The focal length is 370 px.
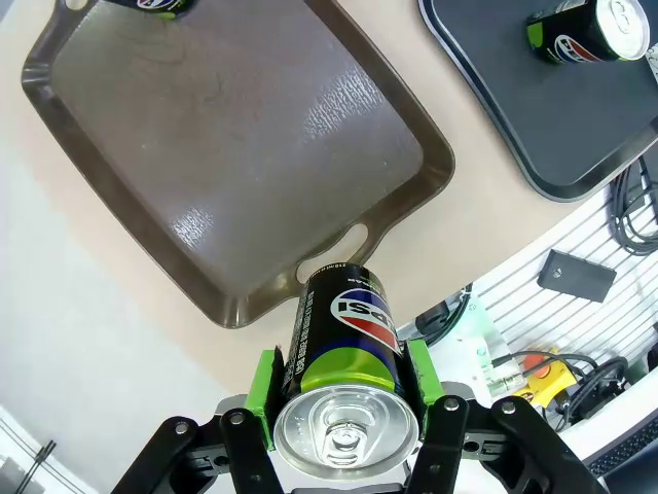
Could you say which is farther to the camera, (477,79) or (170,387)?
(170,387)

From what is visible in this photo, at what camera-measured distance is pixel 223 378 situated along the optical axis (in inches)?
17.65

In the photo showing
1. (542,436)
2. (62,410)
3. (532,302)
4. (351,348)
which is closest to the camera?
(542,436)

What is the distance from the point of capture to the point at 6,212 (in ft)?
3.894

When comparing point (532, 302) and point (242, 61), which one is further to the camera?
point (532, 302)

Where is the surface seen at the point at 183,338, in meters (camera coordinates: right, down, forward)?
(-0.177, 0.105, 0.425)

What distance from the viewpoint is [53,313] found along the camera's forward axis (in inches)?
54.75

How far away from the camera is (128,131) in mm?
321

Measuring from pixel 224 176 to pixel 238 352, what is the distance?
0.212 meters

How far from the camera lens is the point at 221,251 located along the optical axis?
1.208 ft

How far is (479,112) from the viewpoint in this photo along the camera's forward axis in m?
0.298

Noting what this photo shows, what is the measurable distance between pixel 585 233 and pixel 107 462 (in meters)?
2.778

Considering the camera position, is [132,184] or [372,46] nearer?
[372,46]

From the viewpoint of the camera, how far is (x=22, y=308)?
1407mm

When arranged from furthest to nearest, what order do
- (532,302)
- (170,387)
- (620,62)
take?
(170,387)
(532,302)
(620,62)

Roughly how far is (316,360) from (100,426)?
2305 millimetres

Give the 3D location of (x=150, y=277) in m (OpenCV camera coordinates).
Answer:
(-0.202, 0.029, 0.392)

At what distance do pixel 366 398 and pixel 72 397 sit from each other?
2253mm

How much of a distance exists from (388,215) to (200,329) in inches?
10.00

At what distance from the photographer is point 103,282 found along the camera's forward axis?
131.0cm

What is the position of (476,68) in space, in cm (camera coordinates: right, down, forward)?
(12.9, -16.0, 28.1)

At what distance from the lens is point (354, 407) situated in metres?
0.106

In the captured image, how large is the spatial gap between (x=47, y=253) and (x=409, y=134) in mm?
1574
